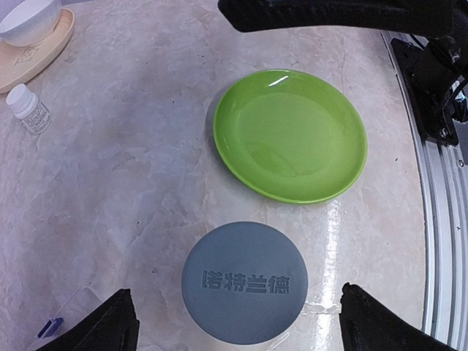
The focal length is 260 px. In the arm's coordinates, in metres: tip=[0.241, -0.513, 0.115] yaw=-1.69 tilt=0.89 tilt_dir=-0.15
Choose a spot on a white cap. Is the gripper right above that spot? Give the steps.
White cap: pixel (20, 96)
Spot straight below the gripper: (238, 303)
Error right in the image ≈ -0.220 m
Error up in the image ≈ 0.165 m
Image right, in the arm's axes = (cos(yaw), sin(yaw)) = (cos(-1.69), sin(-1.69)) = (-0.119, -0.993)
Image up, in the arm's axes = (-sin(yaw), cos(yaw)) = (0.993, -0.119)
Move = error right × image right + error up × image up = -0.220 × (-0.119, -0.993) + 0.165 × (0.993, -0.119) = (0.190, 0.199) m
New position = tip + move = (0.241, -0.513) + (0.190, 0.199) = (0.431, -0.314) m
Length of the move = √(0.190² + 0.199²) = 0.275 m
Lined up (within 0.02 m)? 0.275 ≥ 0.02, so no
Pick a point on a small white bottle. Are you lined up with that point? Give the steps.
Small white bottle: pixel (28, 109)
Spot straight below the gripper: (238, 303)
Error right in the image ≈ -0.219 m
Error up in the image ≈ 0.161 m
Image right, in the arm's axes = (cos(yaw), sin(yaw)) = (cos(-1.69), sin(-1.69)) = (-0.119, -0.993)
Image up, in the arm's axes = (-sin(yaw), cos(yaw)) = (0.993, -0.119)
Move = error right × image right + error up × image up = -0.219 × (-0.119, -0.993) + 0.161 × (0.993, -0.119) = (0.186, 0.198) m
New position = tip + move = (0.241, -0.513) + (0.186, 0.198) = (0.427, -0.315) m
Length of the move = √(0.186² + 0.198²) = 0.272 m
Lined up (within 0.02 m)? 0.272 ≥ 0.02, so no
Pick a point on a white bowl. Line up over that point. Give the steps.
White bowl: pixel (31, 25)
Spot straight below the gripper: (238, 303)
Error right in the image ≈ -0.297 m
Error up in the image ≈ 0.319 m
Image right, in the arm's axes = (cos(yaw), sin(yaw)) = (cos(-1.69), sin(-1.69)) = (-0.119, -0.993)
Image up, in the arm's axes = (-sin(yaw), cos(yaw)) = (0.993, -0.119)
Move = error right × image right + error up × image up = -0.297 × (-0.119, -0.993) + 0.319 × (0.993, -0.119) = (0.352, 0.257) m
New position = tip + move = (0.241, -0.513) + (0.352, 0.257) = (0.593, -0.256) m
Length of the move = √(0.352² + 0.257²) = 0.436 m
Lined up before the move (within 0.02 m)? 0.436 ≥ 0.02, so no
